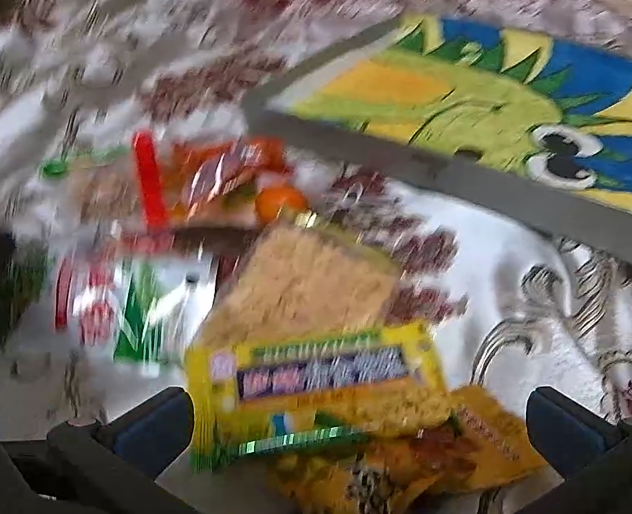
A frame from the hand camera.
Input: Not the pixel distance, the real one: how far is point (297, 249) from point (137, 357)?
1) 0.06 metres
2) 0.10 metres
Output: 2) 0.10 metres
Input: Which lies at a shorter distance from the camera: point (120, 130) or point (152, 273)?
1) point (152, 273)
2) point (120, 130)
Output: 1) point (152, 273)
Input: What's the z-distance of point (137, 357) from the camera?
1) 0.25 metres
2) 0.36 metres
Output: 1) 0.25 metres
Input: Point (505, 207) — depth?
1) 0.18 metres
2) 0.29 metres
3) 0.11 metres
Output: 2) 0.29 metres
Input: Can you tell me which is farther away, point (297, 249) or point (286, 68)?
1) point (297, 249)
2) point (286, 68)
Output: 2) point (286, 68)
